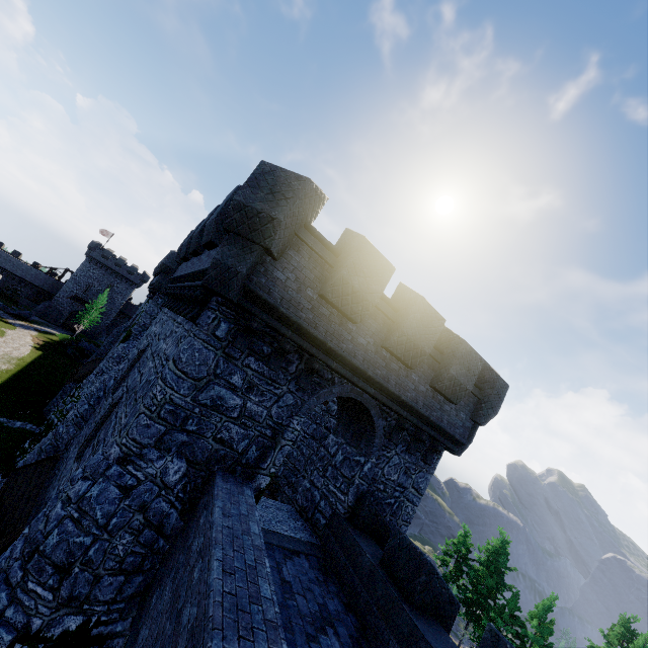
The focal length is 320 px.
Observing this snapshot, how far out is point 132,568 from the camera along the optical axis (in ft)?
21.0

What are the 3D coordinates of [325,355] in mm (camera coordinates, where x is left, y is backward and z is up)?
(-40, -8500, -837)

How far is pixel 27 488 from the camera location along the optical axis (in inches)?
403

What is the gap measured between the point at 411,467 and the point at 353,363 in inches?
197

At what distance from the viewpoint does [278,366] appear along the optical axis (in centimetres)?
807

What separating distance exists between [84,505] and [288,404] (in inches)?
177

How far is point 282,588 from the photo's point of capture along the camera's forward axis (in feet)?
21.7

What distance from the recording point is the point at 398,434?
1048 centimetres

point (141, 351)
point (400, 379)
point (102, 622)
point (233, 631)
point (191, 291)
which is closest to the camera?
point (233, 631)

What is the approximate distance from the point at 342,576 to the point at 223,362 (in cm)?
610

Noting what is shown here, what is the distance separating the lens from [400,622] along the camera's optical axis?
620 cm

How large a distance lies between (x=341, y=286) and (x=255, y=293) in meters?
2.08

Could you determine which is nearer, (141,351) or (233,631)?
(233,631)

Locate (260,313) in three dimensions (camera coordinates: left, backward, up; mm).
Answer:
(1453, -7438, 244)

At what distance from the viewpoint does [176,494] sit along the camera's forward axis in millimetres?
7066

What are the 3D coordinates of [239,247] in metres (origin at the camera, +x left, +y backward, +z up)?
(1.86, -7.13, 1.68)

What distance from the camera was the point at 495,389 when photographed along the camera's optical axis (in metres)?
11.9

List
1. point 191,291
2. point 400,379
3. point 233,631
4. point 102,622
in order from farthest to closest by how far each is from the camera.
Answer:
1. point 400,379
2. point 191,291
3. point 102,622
4. point 233,631

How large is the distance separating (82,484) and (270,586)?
4495 millimetres

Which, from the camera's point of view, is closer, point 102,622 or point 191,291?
point 102,622

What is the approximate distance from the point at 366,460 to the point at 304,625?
4.62 meters

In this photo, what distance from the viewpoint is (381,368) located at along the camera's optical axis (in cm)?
935

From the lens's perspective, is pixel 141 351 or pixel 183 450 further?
pixel 141 351
